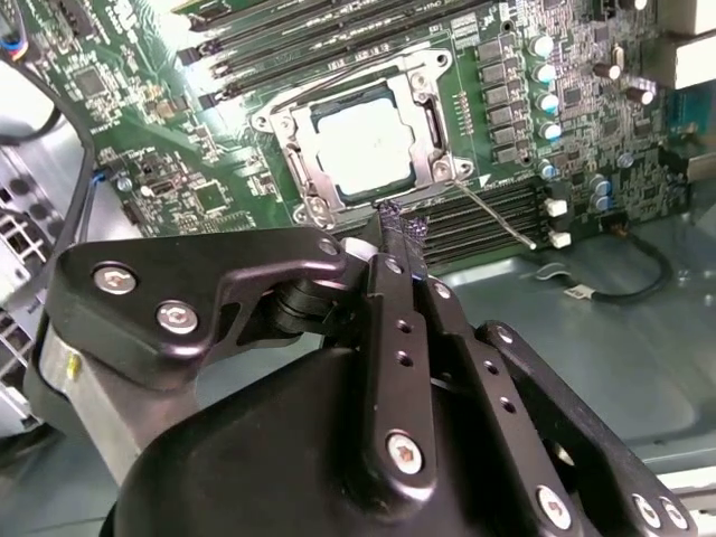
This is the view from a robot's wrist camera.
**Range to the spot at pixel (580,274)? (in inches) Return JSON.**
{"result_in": 9.3}

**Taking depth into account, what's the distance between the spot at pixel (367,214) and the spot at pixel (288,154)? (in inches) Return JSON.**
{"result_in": 2.1}

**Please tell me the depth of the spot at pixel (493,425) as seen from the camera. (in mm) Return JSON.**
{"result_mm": 76}

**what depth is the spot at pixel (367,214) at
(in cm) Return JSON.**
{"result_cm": 25.1}

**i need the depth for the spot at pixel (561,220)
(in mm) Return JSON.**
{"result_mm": 231}

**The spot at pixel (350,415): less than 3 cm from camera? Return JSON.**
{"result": false}

